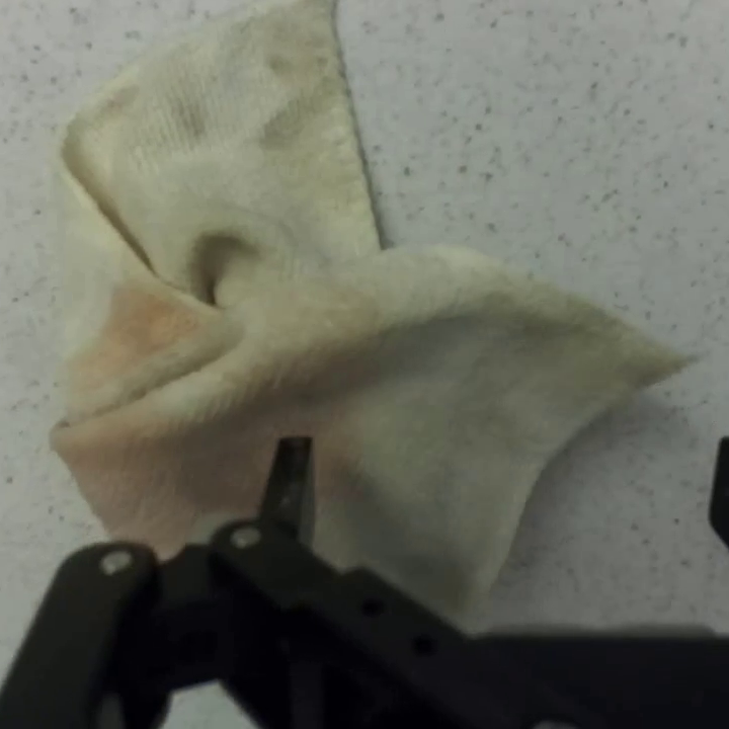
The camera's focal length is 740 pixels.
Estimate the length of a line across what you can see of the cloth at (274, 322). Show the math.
Actual size ≈ 16.4 cm
Endpoints: (74, 120), (505, 555)
Size in pixels = √((505 - 74)² + (555 - 120)²) = 612 px
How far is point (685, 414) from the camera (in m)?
0.212
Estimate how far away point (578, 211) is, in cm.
19.5
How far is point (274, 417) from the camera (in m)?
0.183
